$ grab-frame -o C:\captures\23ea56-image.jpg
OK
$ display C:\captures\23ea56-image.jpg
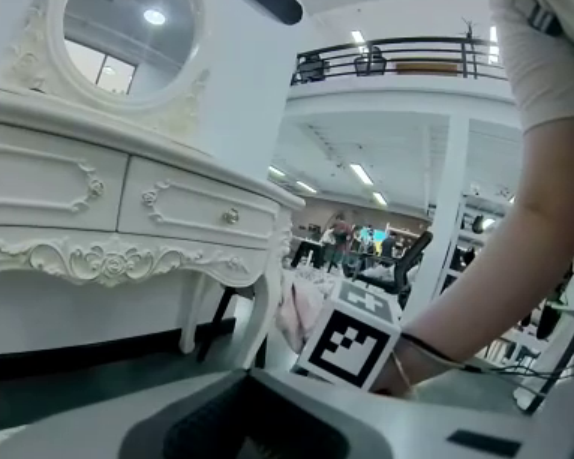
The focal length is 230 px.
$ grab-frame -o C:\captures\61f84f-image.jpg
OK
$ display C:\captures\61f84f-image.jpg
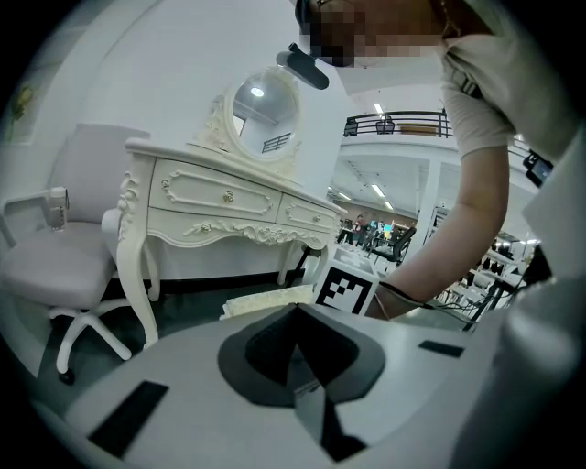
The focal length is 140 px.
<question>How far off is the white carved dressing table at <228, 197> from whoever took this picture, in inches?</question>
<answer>Estimated at 13.9 inches.</answer>
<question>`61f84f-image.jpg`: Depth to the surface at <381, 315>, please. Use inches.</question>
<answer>Estimated at 6.7 inches.</answer>
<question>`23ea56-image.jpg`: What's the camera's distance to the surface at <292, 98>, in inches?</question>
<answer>Roughly 130.8 inches from the viewpoint.</answer>
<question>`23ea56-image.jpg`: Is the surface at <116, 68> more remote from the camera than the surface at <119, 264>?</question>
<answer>Yes</answer>
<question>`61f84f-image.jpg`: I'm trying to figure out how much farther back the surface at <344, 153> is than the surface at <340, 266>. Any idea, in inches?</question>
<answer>Close to 115.5 inches.</answer>
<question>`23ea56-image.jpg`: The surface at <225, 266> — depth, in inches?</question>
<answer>The camera is 18.9 inches from the surface at <225, 266>.</answer>
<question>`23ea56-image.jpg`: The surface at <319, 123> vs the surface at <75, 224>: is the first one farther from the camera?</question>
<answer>Yes</answer>
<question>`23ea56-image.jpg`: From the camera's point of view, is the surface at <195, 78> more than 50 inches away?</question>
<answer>No</answer>
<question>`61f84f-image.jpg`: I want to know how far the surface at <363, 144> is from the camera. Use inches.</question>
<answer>Somewhere near 105.8 inches.</answer>
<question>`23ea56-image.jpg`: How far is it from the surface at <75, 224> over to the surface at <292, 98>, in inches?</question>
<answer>Estimated: 146.2 inches.</answer>
